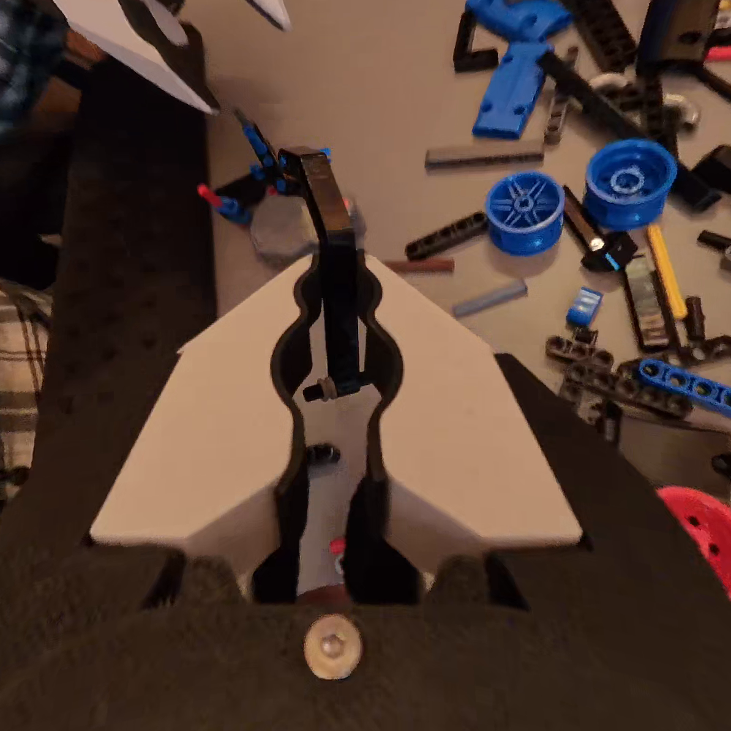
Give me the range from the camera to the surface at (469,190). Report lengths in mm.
230 mm
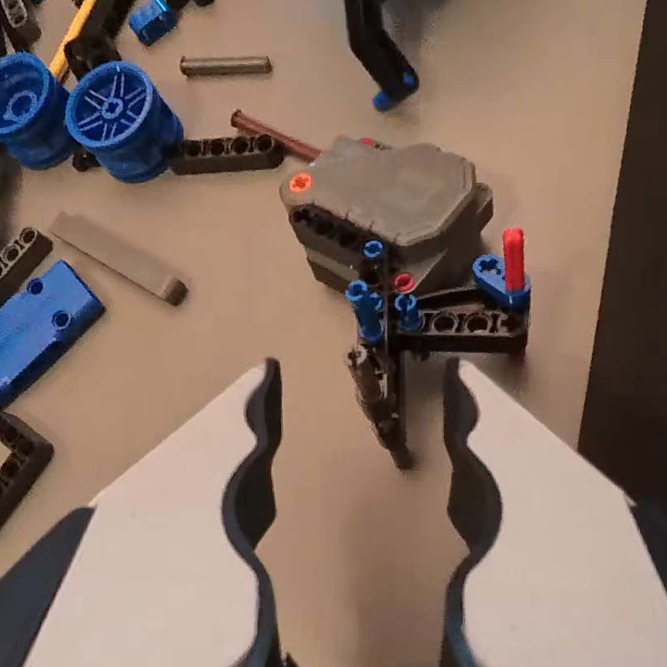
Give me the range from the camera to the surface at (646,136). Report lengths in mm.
180 mm
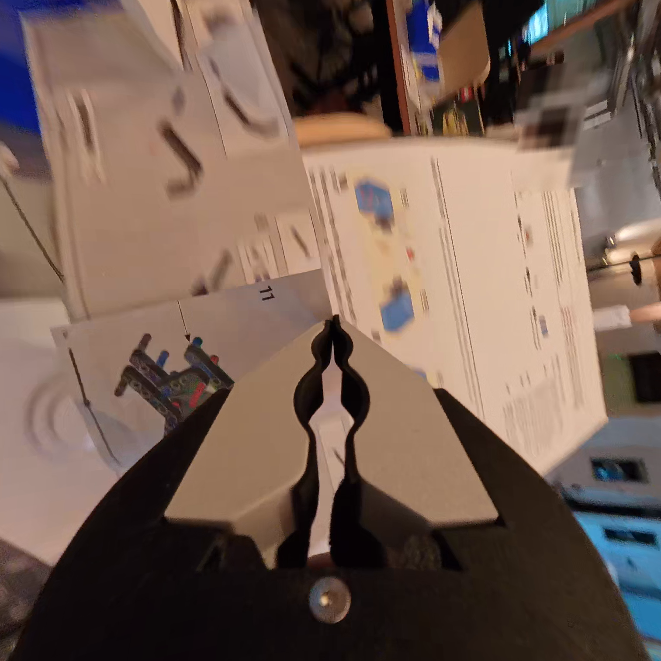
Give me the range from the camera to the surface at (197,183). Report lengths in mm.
193 mm
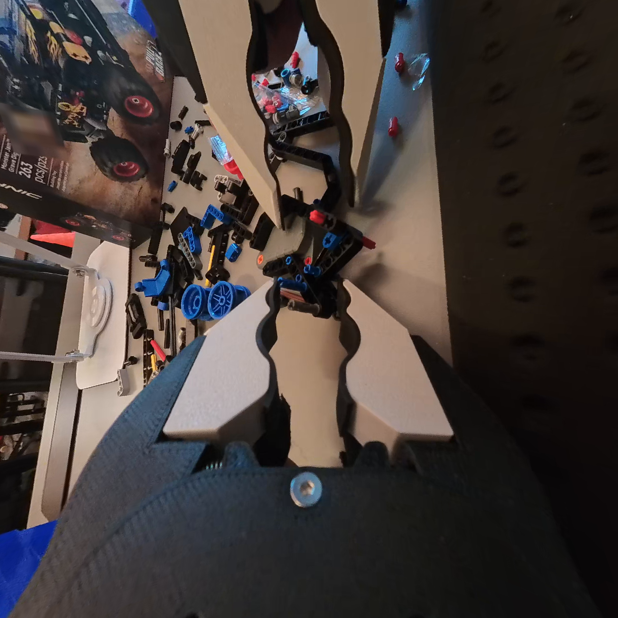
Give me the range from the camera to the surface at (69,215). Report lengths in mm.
277 mm
